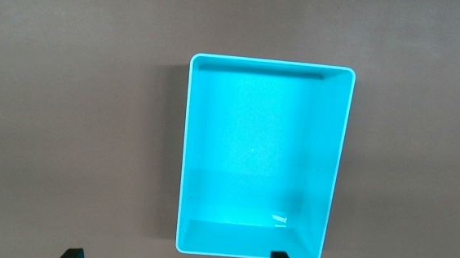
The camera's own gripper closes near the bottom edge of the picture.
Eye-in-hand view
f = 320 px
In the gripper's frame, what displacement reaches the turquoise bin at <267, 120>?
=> 128 mm to the right, 53 mm up and 386 mm forward.
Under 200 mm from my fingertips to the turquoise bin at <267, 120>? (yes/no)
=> No.
